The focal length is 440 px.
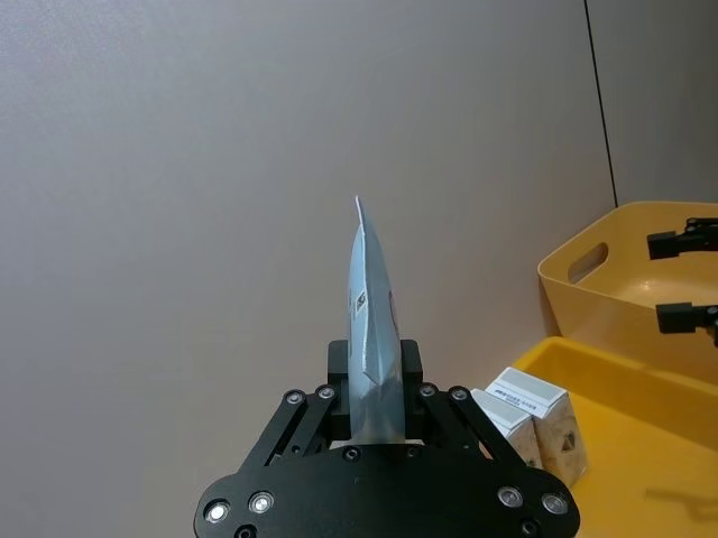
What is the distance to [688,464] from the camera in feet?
1.237

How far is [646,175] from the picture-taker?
607 mm

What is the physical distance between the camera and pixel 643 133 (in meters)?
0.587

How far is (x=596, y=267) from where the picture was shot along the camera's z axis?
1.915 ft

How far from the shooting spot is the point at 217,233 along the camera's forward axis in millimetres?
339

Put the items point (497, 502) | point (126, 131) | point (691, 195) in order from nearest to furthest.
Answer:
point (497, 502)
point (126, 131)
point (691, 195)

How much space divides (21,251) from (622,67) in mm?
647

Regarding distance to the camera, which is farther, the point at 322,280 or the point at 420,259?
the point at 420,259

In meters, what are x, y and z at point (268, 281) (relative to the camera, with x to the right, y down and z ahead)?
(-0.074, 0.009, 0.367)

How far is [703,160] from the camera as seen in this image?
0.676 metres

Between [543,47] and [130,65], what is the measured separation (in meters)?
0.407

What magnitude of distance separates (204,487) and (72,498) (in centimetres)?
9.6

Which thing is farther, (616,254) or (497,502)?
(616,254)

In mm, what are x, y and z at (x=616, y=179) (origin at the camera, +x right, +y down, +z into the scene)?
(340, -120, 575)

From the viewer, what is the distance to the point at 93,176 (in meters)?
0.293

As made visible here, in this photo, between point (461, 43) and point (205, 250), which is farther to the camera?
point (461, 43)

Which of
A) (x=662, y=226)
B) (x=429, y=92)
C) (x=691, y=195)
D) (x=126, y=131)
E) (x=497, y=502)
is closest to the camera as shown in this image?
(x=497, y=502)

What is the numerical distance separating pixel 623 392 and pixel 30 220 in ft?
1.686

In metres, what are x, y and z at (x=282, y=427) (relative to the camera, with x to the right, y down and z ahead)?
(-0.024, 0.051, 0.143)

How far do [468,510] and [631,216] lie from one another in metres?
0.589

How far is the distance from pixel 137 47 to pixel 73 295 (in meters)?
0.173

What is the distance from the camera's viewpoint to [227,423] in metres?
0.370

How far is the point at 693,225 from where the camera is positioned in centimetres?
31.2
